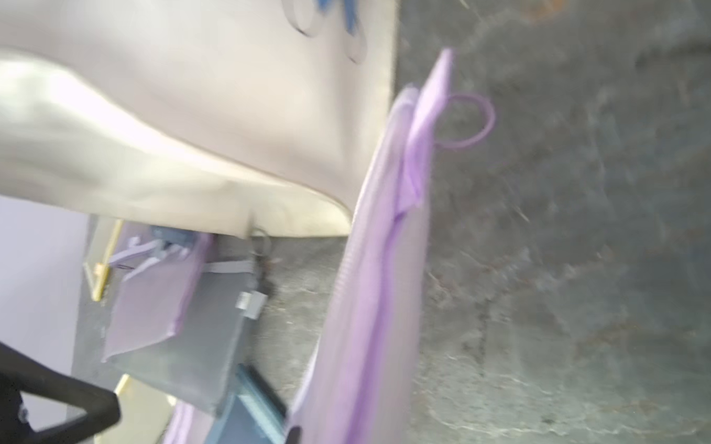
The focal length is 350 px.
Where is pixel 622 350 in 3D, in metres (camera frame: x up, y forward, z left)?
(-0.048, 0.153, -0.103)

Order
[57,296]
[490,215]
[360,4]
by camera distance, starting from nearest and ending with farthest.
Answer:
[490,215], [360,4], [57,296]

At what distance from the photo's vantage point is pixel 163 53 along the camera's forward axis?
0.131m

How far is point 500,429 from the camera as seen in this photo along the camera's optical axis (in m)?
0.170

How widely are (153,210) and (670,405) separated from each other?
11.18 inches

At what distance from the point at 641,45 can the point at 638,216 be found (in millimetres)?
68

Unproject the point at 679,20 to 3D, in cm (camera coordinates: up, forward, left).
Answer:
(7.3, 16.6, -12.6)

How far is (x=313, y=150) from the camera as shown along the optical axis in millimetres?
192

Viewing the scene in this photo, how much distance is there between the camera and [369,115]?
23.5cm

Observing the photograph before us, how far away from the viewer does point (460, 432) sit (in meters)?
0.179

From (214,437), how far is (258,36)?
284 millimetres

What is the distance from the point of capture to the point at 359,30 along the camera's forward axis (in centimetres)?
22.6

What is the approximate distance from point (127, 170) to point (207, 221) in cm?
8.1

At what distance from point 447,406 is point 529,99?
150 mm

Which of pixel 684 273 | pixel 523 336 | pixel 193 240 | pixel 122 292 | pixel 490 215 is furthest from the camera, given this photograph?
pixel 122 292

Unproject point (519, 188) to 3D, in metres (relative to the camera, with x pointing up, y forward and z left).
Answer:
(0.014, 0.187, -0.078)

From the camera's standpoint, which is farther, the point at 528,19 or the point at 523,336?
the point at 528,19

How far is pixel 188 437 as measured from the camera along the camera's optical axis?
31.4 centimetres

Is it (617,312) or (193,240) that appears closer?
(617,312)

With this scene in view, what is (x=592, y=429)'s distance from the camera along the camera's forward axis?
0.153m

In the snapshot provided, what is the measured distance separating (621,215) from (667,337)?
0.150 ft

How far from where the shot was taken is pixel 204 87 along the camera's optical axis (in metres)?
0.143
